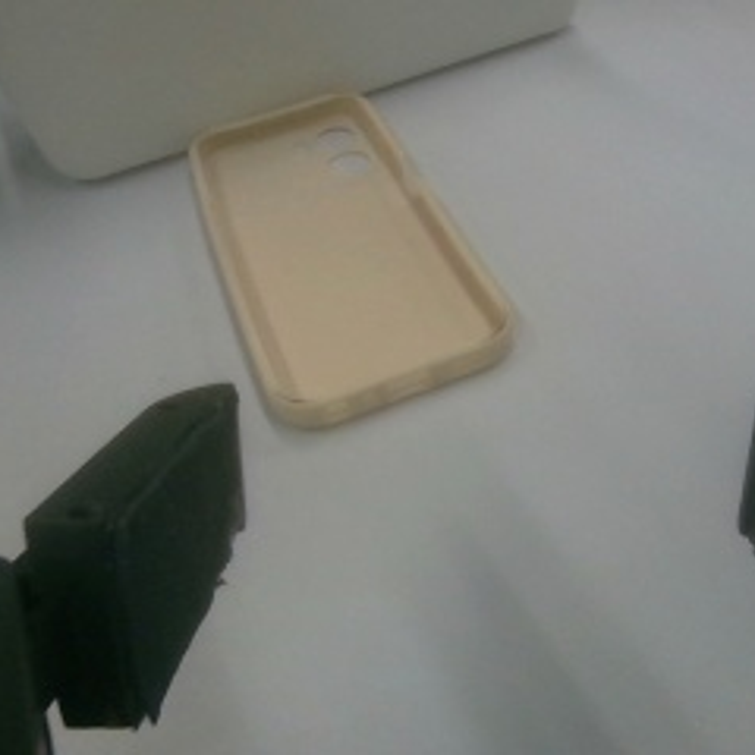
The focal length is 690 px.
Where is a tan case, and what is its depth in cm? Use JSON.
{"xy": [344, 256], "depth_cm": 25.4}
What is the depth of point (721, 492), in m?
0.186
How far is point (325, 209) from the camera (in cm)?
27.2
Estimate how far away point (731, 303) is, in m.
0.227
